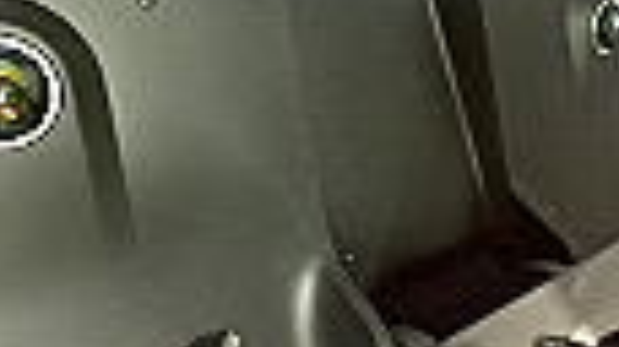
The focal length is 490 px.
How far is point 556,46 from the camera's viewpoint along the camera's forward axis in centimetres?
46.5

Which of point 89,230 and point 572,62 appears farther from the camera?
point 572,62

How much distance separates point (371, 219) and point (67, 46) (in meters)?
0.241

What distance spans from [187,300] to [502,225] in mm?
298

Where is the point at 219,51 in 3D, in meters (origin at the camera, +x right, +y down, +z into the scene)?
(-0.054, -0.073, 0.289)

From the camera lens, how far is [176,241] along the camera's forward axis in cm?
27.2

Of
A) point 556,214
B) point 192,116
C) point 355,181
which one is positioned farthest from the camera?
point 556,214

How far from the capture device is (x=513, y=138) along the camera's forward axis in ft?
1.412

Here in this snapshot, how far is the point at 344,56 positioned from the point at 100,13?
0.192 meters

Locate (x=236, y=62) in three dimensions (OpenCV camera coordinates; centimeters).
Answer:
(-4.5, -6.8, 29.4)

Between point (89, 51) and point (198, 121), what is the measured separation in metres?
0.068

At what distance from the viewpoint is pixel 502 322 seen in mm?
255

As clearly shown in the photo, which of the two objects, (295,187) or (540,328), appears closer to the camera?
(540,328)

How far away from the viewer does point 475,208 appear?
43.9cm

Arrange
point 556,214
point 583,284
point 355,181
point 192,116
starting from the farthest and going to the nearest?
point 556,214 → point 355,181 → point 192,116 → point 583,284

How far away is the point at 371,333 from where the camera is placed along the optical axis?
0.293 metres

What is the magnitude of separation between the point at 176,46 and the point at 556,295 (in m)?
0.236

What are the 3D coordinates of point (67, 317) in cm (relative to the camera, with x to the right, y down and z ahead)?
(-12.1, 7.2, 24.2)

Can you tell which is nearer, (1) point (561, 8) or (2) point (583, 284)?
(2) point (583, 284)

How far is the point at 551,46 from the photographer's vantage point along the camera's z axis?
0.461 m

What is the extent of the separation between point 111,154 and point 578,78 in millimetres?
441

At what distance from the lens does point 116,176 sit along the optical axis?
254 mm

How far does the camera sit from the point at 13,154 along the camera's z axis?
226 mm
